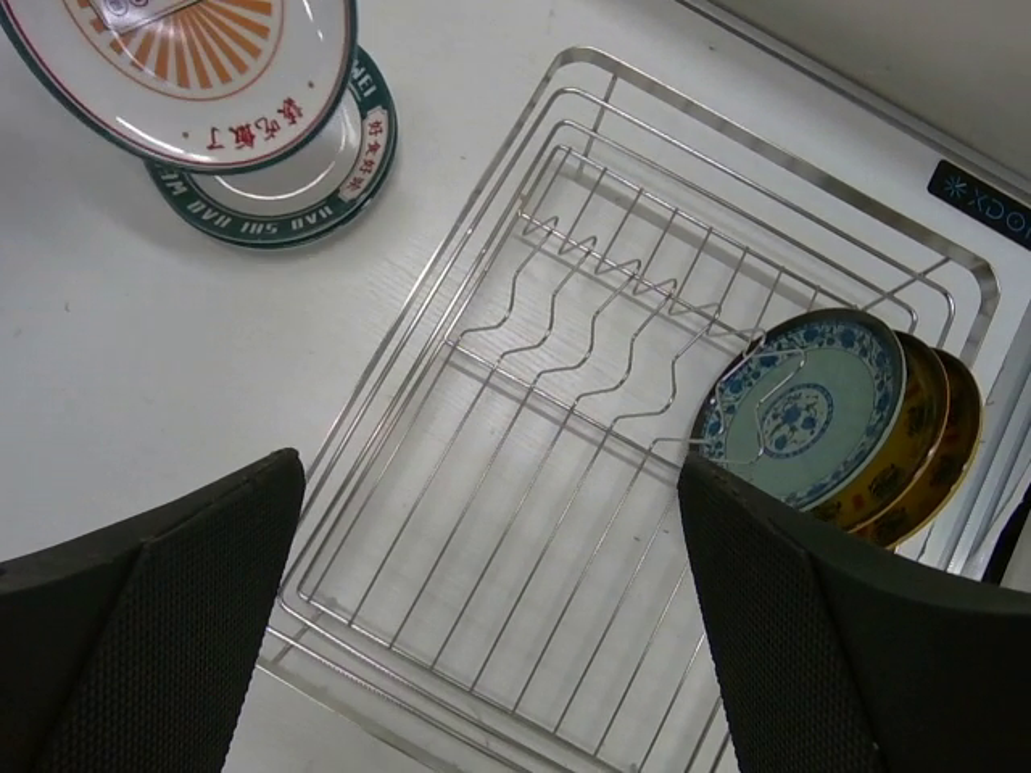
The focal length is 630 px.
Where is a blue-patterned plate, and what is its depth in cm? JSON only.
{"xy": [799, 411], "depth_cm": 39.4}
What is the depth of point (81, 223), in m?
0.454
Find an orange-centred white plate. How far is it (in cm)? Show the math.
Location: (213, 87)
Edge pixels: (49, 86), (345, 86)
Size in pixels = 345 − 49 = 296 px
Actual size ≈ 15.0 cm
Distance = focal length × actual size ÷ size in pixels = 630 × 15.0 ÷ 296 = 31.9 cm
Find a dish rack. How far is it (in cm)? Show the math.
Location: (488, 572)
Edge pixels: (453, 738), (791, 154)
Size in pixels = √((791 − 453)² + (738 − 154)²) = 675 px
Actual size ≈ 43.1 cm
Distance = focal length × actual size ÷ size in pixels = 630 × 43.1 ÷ 675 = 40.2 cm
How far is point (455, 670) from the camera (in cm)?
42.6
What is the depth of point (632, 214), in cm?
48.3
